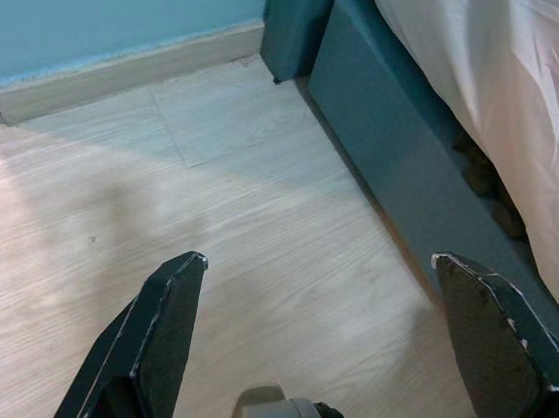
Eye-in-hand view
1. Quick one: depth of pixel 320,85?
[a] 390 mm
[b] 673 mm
[b]
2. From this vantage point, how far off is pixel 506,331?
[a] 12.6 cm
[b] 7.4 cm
[b]
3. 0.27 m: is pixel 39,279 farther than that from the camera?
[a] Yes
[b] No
[a]
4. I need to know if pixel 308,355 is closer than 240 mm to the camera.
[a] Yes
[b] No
[b]
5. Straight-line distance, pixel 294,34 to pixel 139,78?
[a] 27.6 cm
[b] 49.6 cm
[a]
